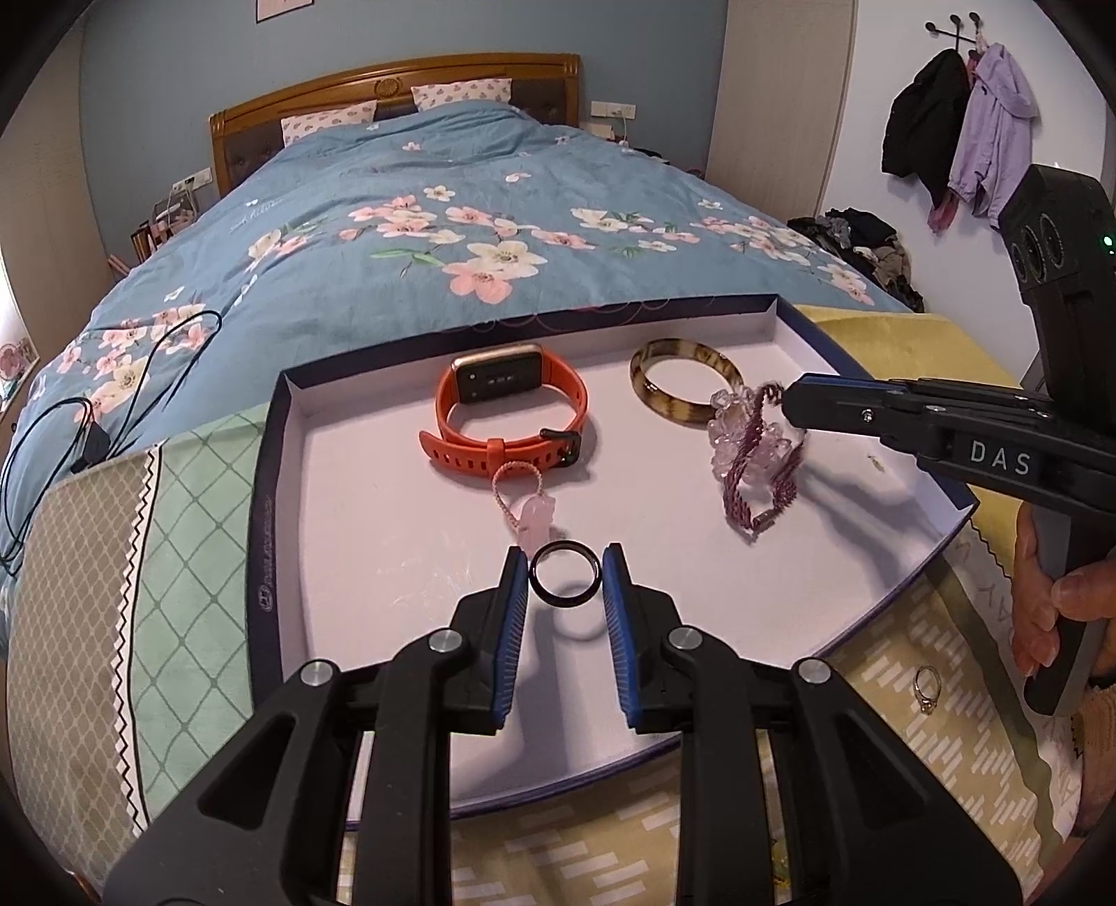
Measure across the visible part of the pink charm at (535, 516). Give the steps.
True span ≈ 2.2 cm
Opposite edges: (529, 556), (539, 494)
Span in the image = √((539 - 529)² + (556 - 494)²) = 63 px
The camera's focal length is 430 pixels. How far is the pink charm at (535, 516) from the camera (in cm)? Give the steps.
Distance = focal length × true span / span in the image = 430 × 2.2 / 63 = 15.0 cm
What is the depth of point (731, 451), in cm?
16.9
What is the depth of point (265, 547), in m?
0.117
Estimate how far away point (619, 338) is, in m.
0.225
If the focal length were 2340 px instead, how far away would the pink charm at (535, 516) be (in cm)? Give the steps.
Distance = focal length × true span / span in the image = 2340 × 2.2 / 63 = 81.7 cm
